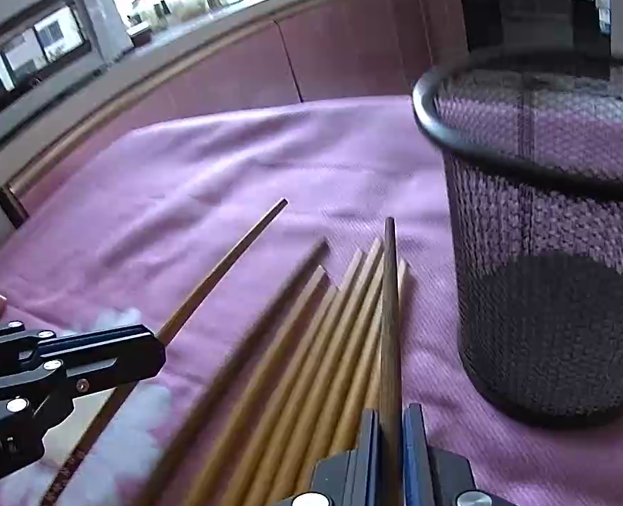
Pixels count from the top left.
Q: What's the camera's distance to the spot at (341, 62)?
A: Around 1.209 m.
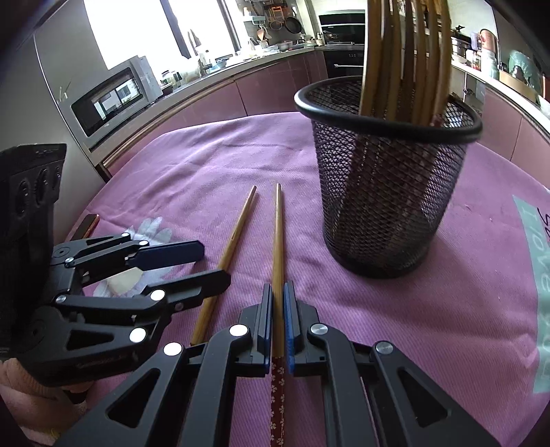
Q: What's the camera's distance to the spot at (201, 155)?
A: Around 0.271 m.
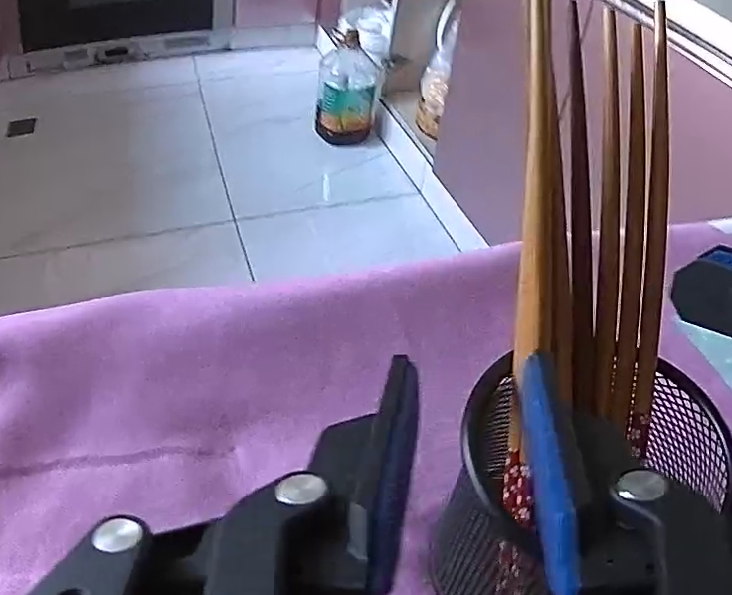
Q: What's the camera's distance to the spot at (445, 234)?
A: Around 1.532 m.
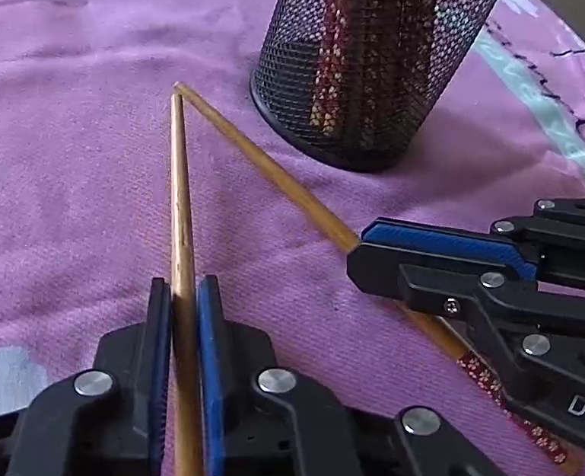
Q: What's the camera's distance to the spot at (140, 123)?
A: Around 0.162 m.
